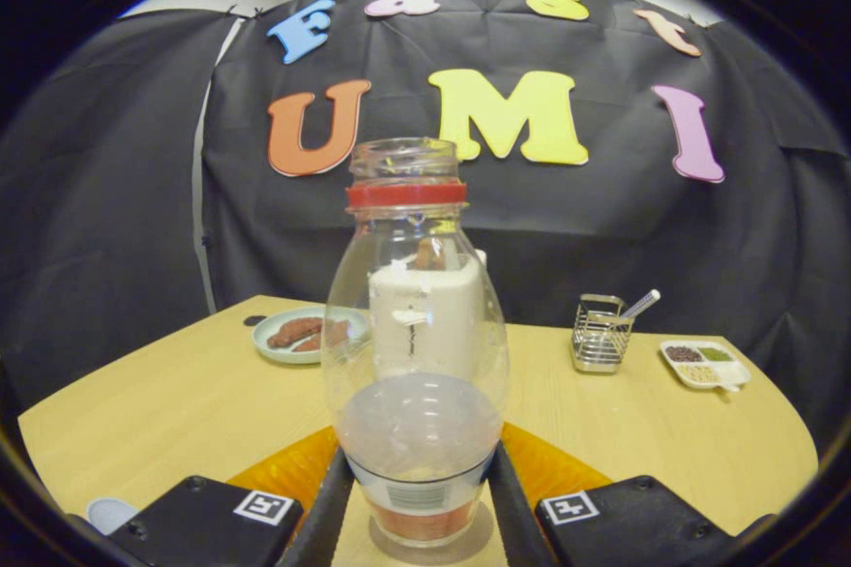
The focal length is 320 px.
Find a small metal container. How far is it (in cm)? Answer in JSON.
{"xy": [601, 327], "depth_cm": 38.0}
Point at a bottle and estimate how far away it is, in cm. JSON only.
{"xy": [417, 368], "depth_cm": 8.6}
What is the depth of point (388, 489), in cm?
9.9
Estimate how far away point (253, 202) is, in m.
0.76
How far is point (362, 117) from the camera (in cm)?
61.9
